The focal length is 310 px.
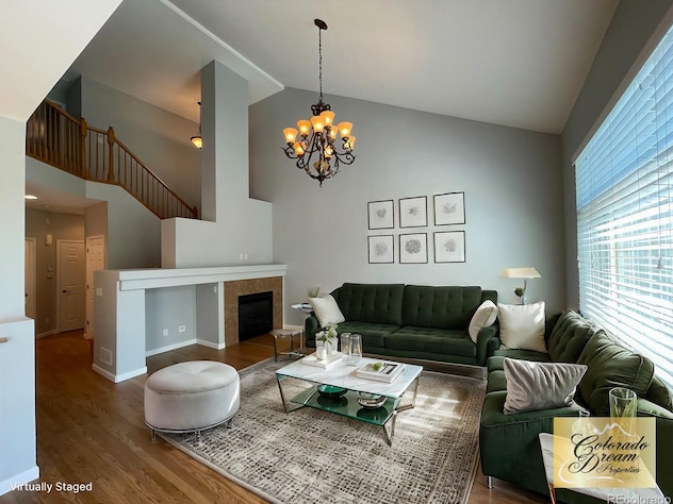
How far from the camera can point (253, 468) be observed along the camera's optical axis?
2.11 m

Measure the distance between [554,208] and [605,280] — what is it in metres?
1.73

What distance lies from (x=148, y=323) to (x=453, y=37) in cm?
522

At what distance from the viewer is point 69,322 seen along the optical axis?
6.30 meters

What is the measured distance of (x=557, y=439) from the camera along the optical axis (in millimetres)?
1682

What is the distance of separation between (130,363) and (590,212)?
5241mm

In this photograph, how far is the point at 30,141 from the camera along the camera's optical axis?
14.1ft

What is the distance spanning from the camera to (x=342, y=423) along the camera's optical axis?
2689 mm

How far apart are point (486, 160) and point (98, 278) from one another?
5.37 metres

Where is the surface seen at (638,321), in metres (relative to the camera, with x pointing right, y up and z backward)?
(1.89, -0.44, -1.97)

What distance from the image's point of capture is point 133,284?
12.4ft

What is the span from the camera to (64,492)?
1.93 metres

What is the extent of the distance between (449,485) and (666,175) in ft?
6.88

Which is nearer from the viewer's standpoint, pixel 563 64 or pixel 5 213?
pixel 5 213

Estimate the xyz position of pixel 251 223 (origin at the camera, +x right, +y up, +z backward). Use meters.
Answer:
(-1.57, 0.53, -5.80)

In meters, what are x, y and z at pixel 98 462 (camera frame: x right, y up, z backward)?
(-1.68, -1.48, -2.19)

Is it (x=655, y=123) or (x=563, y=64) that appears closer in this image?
(x=655, y=123)

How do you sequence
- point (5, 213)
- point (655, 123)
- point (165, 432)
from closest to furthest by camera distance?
point (655, 123) < point (5, 213) < point (165, 432)

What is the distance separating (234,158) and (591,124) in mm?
4848

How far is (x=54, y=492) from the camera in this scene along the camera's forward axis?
193 centimetres

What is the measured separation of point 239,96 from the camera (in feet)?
18.1

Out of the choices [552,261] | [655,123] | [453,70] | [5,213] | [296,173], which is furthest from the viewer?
[296,173]

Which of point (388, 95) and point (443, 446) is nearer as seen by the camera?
point (443, 446)
